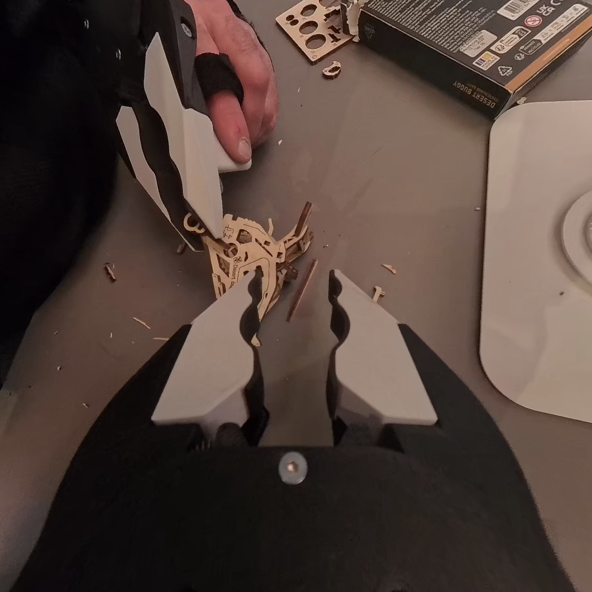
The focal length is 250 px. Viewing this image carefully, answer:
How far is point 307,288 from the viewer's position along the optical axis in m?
0.197

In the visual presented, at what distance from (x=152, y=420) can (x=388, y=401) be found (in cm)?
6.0

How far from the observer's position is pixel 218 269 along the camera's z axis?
158mm

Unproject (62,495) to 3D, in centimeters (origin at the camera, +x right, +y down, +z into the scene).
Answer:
(-4.6, 3.9, 4.9)

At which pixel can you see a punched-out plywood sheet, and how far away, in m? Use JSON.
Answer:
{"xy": [312, 32], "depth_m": 0.269}

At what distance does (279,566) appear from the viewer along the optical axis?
0.038 m

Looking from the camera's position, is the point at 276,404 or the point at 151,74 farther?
the point at 276,404

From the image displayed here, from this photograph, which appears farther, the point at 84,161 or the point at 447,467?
the point at 84,161

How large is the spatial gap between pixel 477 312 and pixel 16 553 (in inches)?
15.11

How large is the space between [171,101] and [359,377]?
0.528 ft

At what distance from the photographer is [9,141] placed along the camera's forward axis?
0.180 m

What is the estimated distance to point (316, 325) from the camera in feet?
0.619

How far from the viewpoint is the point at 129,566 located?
0.038 meters

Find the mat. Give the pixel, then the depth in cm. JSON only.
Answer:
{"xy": [528, 288], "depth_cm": 16.3}

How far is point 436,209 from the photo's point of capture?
0.192 m

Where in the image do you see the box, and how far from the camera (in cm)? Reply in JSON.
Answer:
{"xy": [474, 48], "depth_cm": 19.1}

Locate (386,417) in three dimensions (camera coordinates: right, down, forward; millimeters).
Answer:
(23, 31, 62)

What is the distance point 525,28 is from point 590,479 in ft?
1.004

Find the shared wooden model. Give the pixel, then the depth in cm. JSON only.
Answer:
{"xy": [253, 256], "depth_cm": 15.7}

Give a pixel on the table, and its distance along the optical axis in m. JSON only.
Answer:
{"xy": [384, 192], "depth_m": 0.205}

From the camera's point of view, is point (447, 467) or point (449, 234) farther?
point (449, 234)

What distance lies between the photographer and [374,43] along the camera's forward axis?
23.4cm
